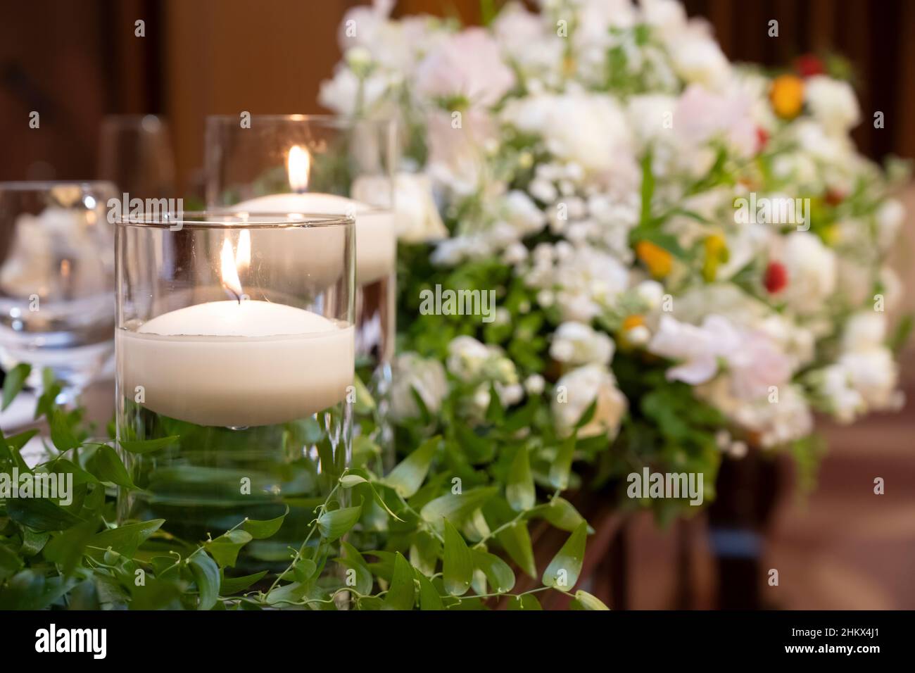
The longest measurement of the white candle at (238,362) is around 7.8 cm.
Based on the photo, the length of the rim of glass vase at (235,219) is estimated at 8.2 cm.
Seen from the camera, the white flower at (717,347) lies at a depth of 74.9 cm.
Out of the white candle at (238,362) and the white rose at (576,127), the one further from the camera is the white rose.
